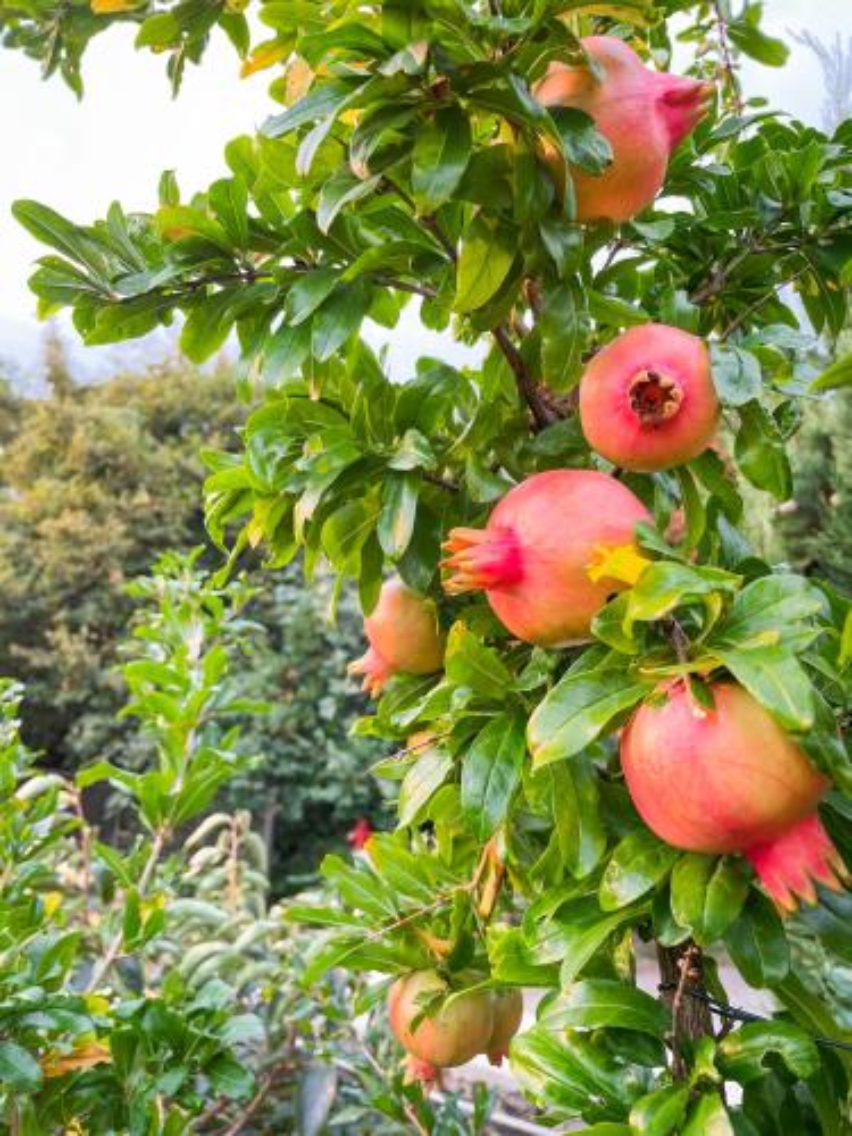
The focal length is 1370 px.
I need the width of the pomegranate crown seen at (482, 560). Answer in meters.
0.029 m
How far back from the lens is the thin twig seen at (523, 380)? Answer in meters.
0.764 m
Not the length, the width: how wide is the ripe red pomegranate seen at (546, 553)? Answer in meters.
0.084 m
I'm about to grab the glossy green leaf seen at (607, 1009). How wide is it? Answer in meters.
0.023 m
